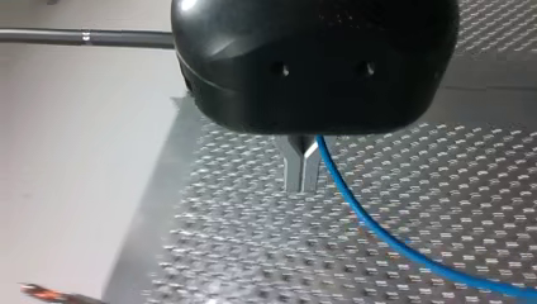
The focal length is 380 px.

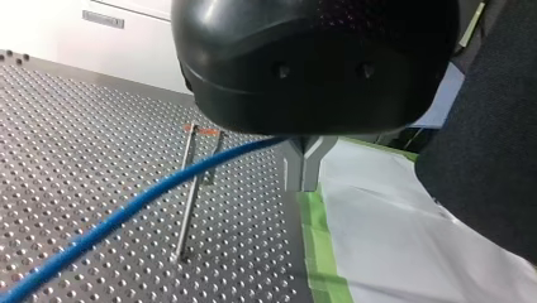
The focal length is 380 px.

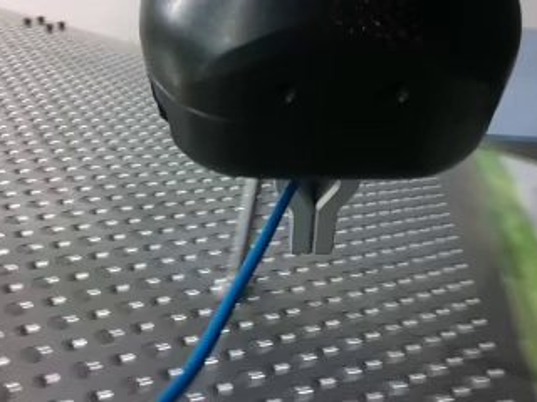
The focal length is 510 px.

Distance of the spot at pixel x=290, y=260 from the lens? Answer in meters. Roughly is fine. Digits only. 0.29
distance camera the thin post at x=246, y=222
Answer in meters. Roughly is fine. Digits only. 0.24
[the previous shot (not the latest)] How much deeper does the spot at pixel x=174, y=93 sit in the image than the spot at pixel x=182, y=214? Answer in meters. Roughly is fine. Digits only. 0.30
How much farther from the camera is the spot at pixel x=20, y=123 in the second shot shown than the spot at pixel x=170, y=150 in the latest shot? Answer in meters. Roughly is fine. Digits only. 0.15
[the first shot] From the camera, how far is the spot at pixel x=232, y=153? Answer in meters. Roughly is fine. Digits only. 0.48
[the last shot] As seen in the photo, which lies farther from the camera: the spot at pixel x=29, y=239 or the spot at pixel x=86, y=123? spot at pixel x=86, y=123
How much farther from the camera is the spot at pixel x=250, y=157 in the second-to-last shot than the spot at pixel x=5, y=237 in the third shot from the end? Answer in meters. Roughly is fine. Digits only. 0.18
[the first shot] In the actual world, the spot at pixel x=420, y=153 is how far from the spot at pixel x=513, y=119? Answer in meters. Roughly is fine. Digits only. 0.12
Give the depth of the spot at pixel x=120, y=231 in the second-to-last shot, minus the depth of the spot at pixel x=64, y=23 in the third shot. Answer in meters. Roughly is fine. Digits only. -0.27
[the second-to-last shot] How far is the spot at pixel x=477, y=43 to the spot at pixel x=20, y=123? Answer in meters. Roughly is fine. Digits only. 1.12
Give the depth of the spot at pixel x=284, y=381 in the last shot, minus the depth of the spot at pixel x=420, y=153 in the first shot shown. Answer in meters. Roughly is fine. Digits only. -0.24
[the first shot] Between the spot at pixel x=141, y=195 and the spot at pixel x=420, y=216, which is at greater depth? spot at pixel x=141, y=195
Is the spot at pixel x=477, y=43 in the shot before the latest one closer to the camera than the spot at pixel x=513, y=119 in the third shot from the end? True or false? false
